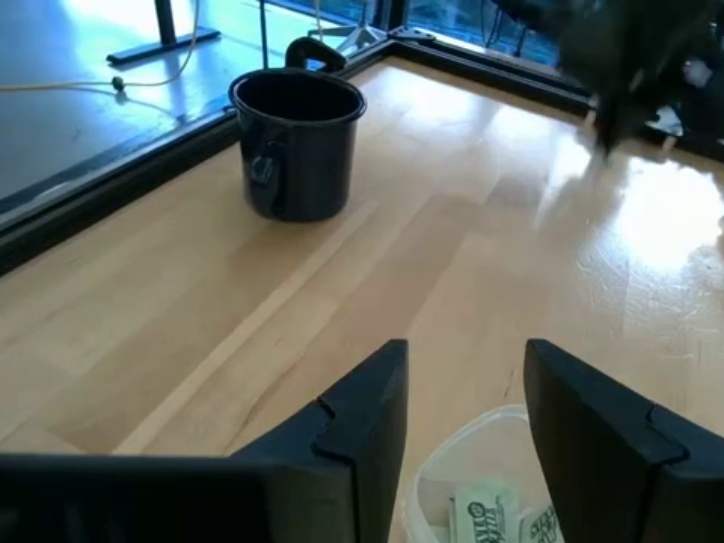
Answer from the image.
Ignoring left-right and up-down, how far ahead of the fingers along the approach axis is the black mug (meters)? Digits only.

0.340

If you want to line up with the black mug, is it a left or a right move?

left

